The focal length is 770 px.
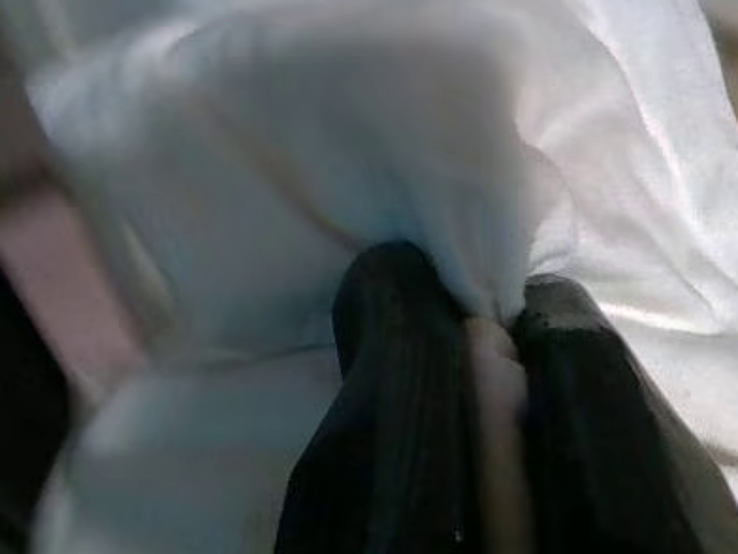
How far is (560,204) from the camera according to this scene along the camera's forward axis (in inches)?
3.62

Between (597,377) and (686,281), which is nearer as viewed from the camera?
(597,377)

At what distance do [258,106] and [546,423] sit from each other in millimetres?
61

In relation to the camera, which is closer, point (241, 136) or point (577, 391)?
point (577, 391)

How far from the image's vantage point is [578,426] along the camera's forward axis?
64 mm

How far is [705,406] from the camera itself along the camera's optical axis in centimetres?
11.0

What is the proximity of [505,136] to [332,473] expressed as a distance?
0.148 ft

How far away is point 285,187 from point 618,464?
0.193 feet

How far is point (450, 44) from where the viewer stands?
0.095 metres

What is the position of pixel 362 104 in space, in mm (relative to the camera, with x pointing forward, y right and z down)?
(95, -1, -22)

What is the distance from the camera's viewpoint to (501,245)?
8.4cm

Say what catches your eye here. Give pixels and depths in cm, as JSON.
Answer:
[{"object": "white garment", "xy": [439, 164], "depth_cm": 8.8}]

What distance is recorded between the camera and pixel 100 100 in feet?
0.365

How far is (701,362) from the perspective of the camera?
4.34 inches

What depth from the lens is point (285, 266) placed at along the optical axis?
10.5 cm

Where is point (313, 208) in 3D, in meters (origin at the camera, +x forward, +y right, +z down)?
(0.101, -0.007, -0.009)

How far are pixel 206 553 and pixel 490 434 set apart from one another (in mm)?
51
